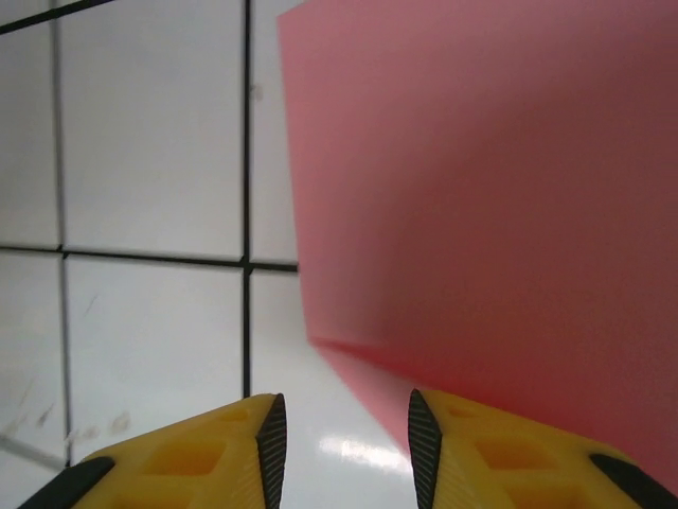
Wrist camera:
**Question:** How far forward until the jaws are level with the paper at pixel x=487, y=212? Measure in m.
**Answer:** 0.033

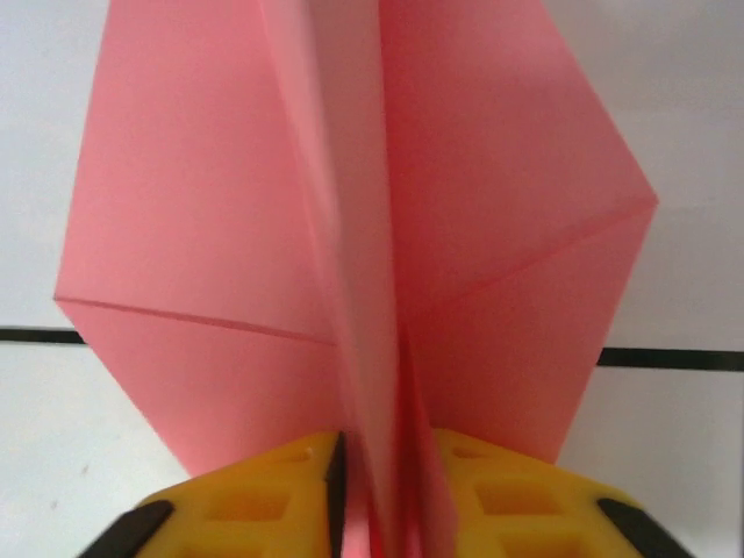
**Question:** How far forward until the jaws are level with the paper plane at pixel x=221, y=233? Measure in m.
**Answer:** 0.024

